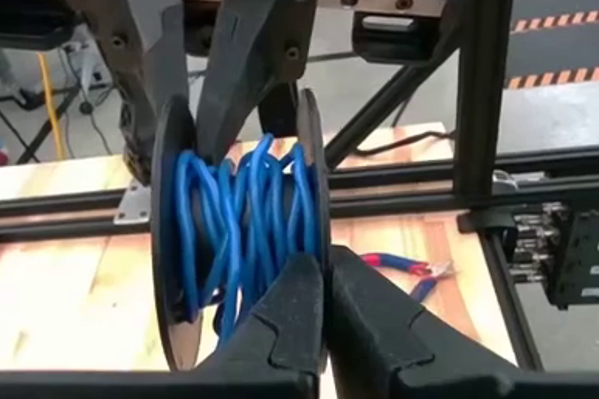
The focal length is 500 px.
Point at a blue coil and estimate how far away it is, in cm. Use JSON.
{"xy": [244, 191], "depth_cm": 12.1}
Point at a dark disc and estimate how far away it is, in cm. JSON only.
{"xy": [176, 123], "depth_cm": 12.4}
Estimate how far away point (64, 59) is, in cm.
293.1
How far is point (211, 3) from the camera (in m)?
0.184
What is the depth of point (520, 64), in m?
2.158
